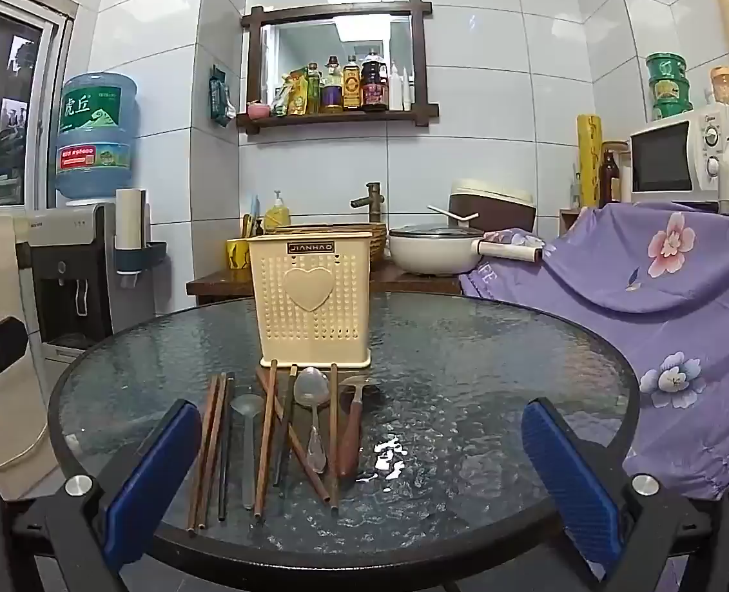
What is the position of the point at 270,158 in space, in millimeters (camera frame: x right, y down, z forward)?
(-371, -543, 1469)

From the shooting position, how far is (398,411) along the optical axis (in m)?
0.36

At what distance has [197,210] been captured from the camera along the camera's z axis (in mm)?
1167

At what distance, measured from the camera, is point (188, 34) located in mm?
1003

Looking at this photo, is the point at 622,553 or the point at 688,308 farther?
the point at 688,308

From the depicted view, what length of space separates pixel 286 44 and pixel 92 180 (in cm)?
96.4

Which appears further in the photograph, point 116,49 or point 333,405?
point 116,49

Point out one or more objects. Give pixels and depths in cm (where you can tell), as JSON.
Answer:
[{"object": "metal spoon", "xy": [314, 391], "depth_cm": 37.3}, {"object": "clear spoon", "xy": [248, 416]}, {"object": "microwave", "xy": [674, 156], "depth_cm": 78.5}, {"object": "round glass table", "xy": [488, 385]}, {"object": "cream perforated utensil holder", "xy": [314, 301], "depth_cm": 44.9}, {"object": "wooden-handled utensil", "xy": [352, 430], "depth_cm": 30.0}]

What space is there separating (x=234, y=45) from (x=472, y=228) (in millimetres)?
1170

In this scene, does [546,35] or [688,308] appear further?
[546,35]

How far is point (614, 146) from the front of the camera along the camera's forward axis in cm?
112.5

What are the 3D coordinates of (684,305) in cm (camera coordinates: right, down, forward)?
(63.9, 2.4, 60.2)

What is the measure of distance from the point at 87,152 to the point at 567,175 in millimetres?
1698

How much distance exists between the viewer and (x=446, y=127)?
55.28 inches

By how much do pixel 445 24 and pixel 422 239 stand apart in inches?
39.11

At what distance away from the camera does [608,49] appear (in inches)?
43.61

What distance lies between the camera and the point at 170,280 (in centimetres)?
117.2

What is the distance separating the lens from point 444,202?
1462 mm
